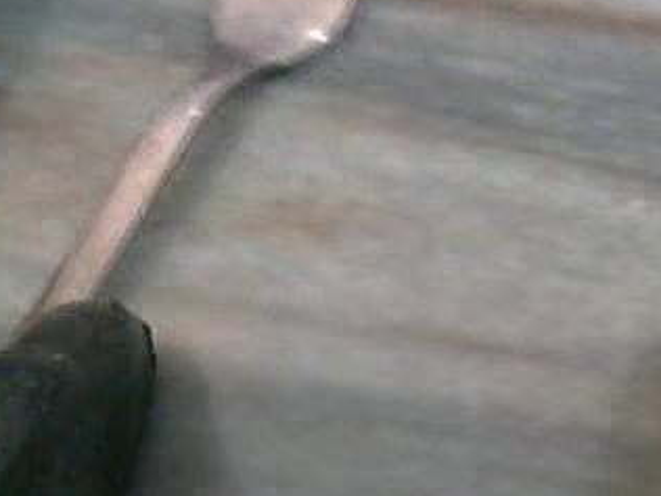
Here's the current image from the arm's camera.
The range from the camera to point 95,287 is 11.0 centimeters.
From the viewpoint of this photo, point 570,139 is 12.4 centimeters away.
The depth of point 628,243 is 11.2 centimeters.
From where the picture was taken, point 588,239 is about 11.3 centimeters away.
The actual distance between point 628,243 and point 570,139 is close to 2.0 centimeters.
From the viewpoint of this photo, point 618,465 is 9.4 centimeters away.
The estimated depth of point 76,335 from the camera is 8.7 centimeters.
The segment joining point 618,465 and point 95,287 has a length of 6.8 centimeters.
